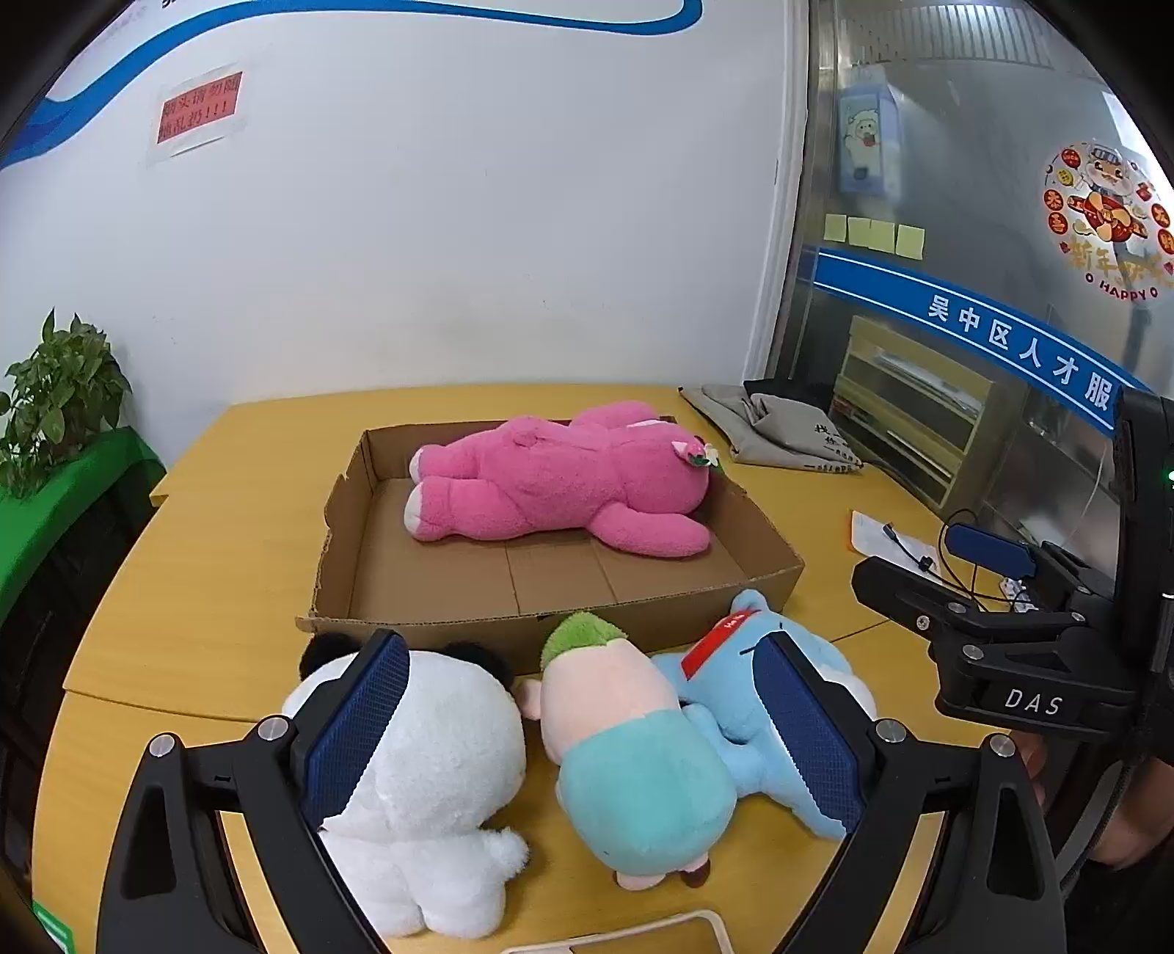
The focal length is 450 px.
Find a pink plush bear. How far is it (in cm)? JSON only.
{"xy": [558, 478], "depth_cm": 52.8}
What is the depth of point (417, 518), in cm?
51.0
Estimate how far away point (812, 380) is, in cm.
117.7
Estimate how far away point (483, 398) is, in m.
0.978
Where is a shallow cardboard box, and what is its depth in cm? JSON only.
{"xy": [764, 558], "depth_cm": 50.3}
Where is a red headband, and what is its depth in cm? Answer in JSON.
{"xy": [717, 645], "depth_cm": 34.4}
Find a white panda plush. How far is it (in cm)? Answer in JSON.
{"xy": [434, 778], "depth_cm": 20.2}
